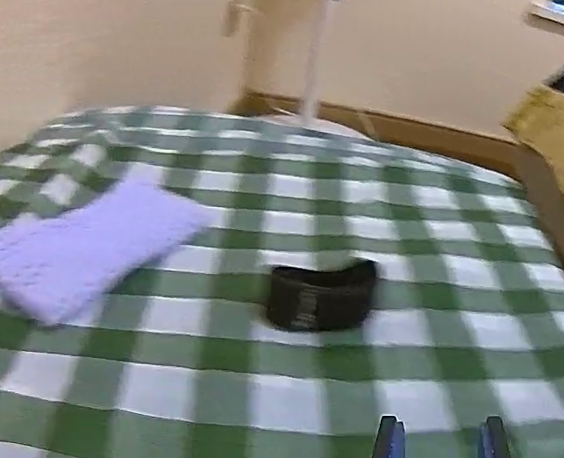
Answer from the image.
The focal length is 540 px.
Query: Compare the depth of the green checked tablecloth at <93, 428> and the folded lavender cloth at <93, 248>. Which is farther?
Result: The folded lavender cloth is further.
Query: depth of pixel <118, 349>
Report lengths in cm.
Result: 25.8 cm.
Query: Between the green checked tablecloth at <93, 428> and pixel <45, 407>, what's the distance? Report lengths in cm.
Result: Roughly 2.7 cm in a straight line.
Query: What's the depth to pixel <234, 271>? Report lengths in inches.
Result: Pixel <234, 271> sits about 12.9 in away.
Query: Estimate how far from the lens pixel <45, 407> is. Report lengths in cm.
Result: 21.9 cm or so.
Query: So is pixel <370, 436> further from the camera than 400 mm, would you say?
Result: No.
